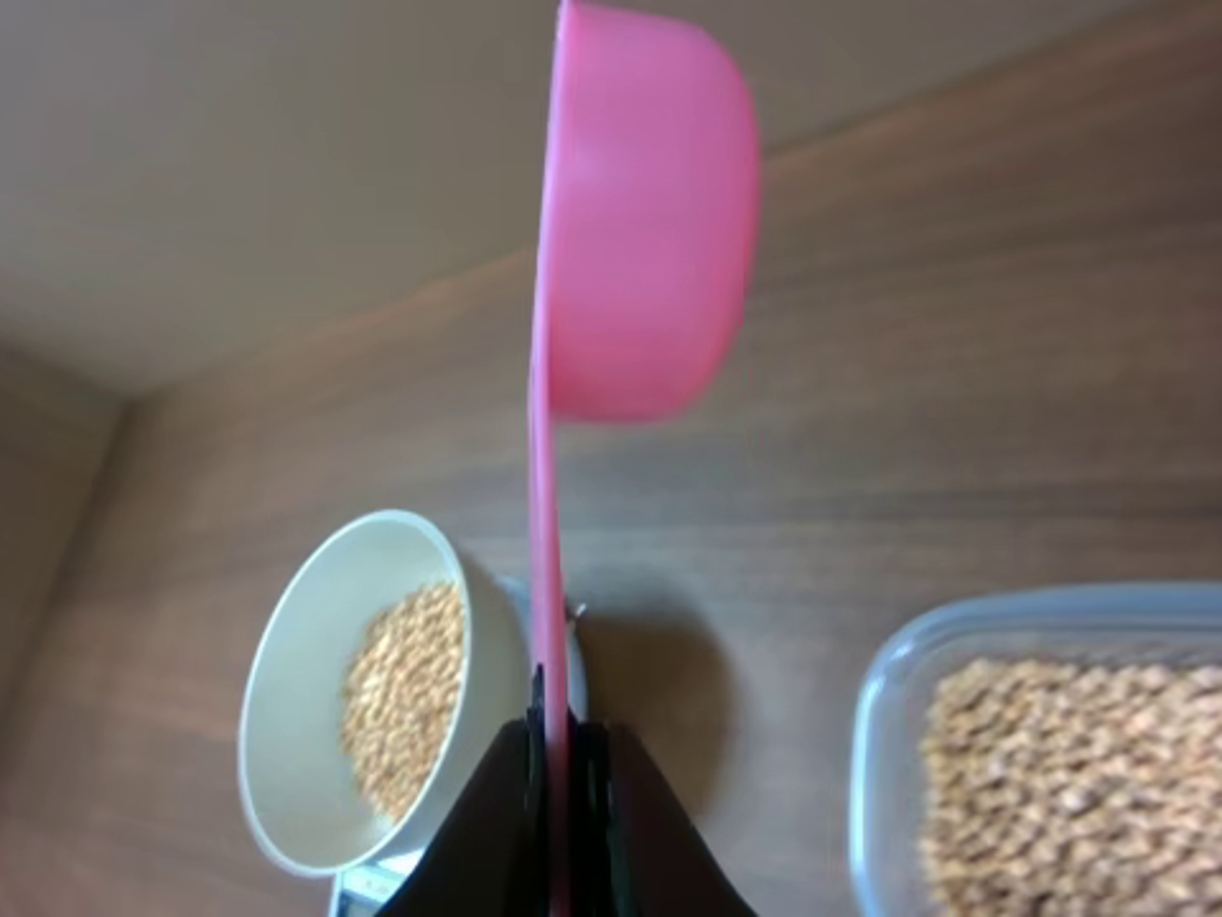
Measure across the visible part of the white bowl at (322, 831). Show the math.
Physical size ≈ 16.9 cm
Opposite edges: (260, 846), (471, 558)
Size in pixels = sqrt((471 - 260)^2 + (846 - 558)^2) = 357 px
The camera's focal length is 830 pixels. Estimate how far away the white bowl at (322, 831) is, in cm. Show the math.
Distance = focal length * physical size / size in pixels = 830 * 16.9 / 357 = 39.3 cm
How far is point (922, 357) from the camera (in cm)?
37.1
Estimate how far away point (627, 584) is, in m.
0.430
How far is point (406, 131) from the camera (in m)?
0.522
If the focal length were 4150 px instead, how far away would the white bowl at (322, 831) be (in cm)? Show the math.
Distance = focal length * physical size / size in pixels = 4150 * 16.9 / 357 = 196.5 cm
